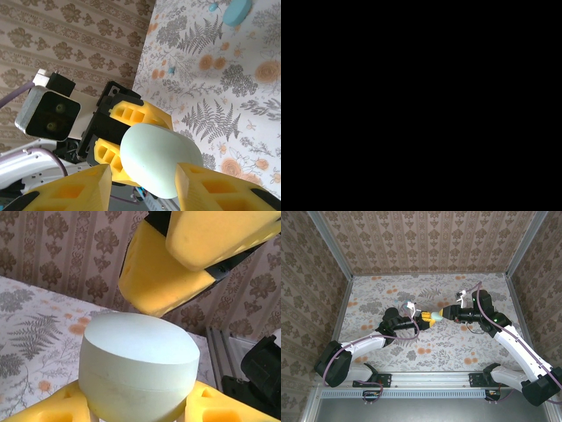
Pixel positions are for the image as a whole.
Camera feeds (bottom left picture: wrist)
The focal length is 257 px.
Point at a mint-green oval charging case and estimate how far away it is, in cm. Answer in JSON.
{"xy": [140, 368], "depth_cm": 6.7}
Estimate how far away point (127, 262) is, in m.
0.151
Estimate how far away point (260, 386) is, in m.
0.378
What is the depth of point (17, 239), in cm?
71.5
